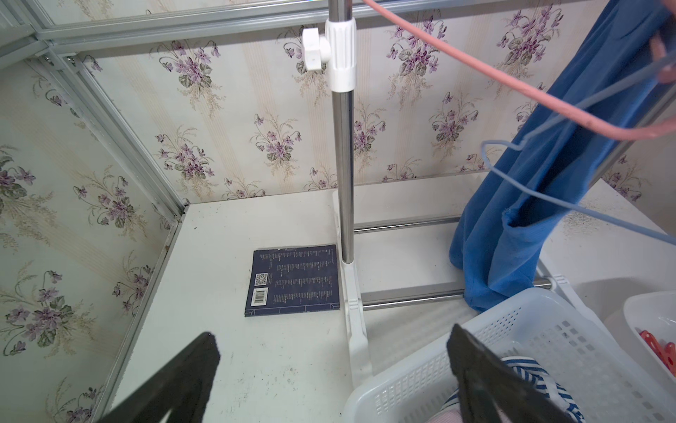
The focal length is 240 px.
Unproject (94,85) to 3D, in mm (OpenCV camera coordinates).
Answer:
(-454, -218, 448)

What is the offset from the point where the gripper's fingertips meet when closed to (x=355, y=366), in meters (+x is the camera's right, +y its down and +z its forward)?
(0.032, 0.169, 0.257)

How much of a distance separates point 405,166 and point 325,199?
246 mm

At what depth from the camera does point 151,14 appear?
38.9 cm

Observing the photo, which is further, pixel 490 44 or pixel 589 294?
pixel 490 44

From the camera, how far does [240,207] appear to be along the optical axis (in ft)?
2.10

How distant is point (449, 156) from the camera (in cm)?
66.8

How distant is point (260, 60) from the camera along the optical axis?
1.529 feet

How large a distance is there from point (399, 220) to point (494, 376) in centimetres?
51.8

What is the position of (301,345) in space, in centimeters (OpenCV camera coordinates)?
(-5.7, 22.6, 41.7)

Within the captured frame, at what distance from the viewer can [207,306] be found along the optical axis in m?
0.47

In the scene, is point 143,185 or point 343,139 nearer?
point 343,139

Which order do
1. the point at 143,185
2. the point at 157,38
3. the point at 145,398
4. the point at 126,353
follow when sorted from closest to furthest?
the point at 145,398, the point at 157,38, the point at 126,353, the point at 143,185

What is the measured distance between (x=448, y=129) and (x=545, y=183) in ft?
1.34

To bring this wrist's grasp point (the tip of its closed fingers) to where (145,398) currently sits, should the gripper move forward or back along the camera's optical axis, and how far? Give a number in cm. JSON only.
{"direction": "back", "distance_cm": 3.2}

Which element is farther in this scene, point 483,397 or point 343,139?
point 343,139

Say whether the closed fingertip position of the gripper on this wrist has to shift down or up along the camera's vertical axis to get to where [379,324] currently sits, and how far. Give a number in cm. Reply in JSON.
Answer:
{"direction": "down", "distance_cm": 14.5}

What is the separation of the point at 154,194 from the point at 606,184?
1164 mm

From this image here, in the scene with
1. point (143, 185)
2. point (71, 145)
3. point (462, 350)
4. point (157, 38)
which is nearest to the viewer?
point (462, 350)

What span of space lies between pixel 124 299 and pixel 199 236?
185 mm

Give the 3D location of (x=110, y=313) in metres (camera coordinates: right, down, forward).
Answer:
(-0.447, 0.197, 0.473)

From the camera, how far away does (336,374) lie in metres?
0.39

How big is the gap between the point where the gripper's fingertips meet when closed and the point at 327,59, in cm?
20.4

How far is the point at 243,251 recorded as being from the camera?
0.55 m

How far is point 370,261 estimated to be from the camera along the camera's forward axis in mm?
510

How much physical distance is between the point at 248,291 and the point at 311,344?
161mm

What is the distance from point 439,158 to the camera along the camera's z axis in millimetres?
670
